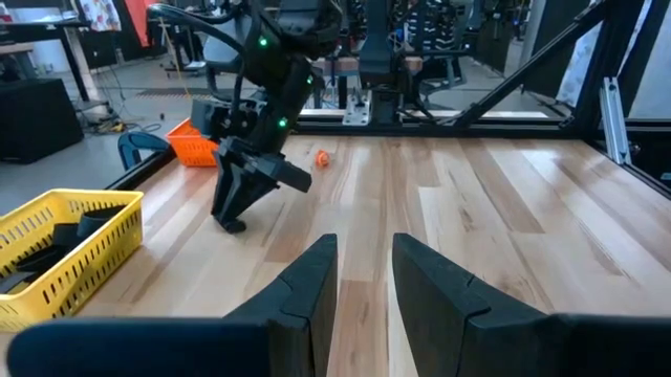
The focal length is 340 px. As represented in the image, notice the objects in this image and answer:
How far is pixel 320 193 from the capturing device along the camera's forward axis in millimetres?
468

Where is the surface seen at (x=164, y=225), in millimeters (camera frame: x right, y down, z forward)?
(-209, 41, 407)

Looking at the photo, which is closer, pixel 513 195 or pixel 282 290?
pixel 282 290

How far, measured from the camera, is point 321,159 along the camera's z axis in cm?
54.5

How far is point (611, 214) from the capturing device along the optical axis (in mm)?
405

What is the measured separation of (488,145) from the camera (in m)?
0.61

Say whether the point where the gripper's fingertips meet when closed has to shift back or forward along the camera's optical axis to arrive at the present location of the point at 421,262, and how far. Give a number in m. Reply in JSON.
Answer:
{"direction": "back", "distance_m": 0.027}

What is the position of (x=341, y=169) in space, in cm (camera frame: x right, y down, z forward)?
(0.5, -3.5, 53.5)

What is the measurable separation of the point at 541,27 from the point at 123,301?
13.897 feet

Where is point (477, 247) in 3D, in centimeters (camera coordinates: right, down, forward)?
(14.7, 5.9, 35.7)

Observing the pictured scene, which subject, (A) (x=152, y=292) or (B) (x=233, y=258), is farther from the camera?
(B) (x=233, y=258)

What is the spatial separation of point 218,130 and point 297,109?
9.0 centimetres

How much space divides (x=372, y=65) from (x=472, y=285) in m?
0.57

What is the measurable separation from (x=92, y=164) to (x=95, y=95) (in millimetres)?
1777

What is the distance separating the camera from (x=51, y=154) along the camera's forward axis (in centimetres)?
287.6

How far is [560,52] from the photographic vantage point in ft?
1.85

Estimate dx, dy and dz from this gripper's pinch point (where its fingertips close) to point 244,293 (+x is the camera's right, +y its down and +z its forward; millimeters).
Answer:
(-94, 74, 198)

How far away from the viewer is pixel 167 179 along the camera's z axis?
0.52 meters

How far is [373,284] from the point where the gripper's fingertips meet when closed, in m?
0.22

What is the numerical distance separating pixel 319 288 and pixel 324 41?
1.195ft

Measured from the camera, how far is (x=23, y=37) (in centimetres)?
330.8

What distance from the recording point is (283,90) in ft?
1.22

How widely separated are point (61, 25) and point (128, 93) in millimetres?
936

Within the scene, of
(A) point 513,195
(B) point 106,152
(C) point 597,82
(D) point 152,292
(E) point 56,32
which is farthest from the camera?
(E) point 56,32

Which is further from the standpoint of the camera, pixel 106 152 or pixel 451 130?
pixel 106 152

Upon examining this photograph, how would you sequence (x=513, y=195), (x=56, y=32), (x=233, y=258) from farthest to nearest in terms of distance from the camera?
(x=56, y=32) > (x=513, y=195) > (x=233, y=258)

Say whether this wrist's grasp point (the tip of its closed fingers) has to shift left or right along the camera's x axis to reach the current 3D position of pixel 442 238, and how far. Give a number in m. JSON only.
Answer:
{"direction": "right", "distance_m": 0.105}
